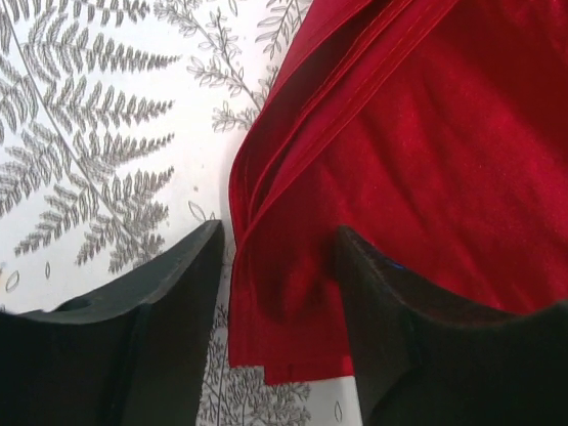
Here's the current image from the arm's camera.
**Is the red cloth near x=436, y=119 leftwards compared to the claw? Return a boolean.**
false

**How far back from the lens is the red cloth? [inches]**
Somewhere near 6.3 inches.

